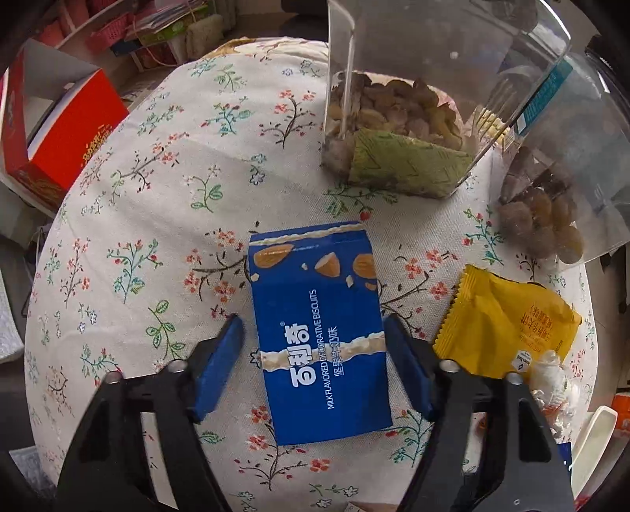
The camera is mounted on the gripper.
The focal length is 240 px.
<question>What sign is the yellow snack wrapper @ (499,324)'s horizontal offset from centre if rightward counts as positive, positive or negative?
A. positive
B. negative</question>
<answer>A</answer>
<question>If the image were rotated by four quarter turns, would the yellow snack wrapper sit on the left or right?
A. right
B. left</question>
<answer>A</answer>
